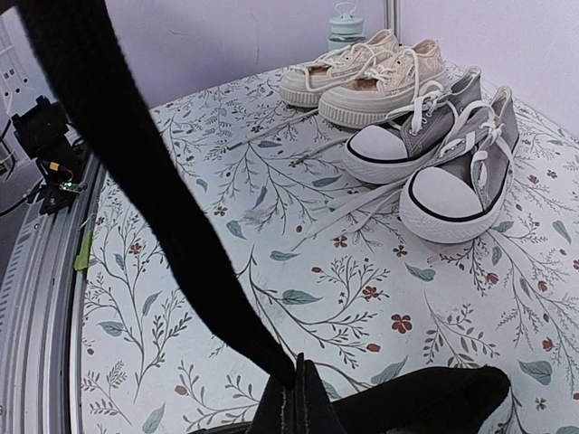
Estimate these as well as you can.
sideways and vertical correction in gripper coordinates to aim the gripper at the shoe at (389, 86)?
Right by 13.3 centimeters / up by 8.4 centimeters.
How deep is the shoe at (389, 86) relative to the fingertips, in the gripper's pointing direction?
35.2 centimeters.
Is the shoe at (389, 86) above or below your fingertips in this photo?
Above.
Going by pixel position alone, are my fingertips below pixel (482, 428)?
No.
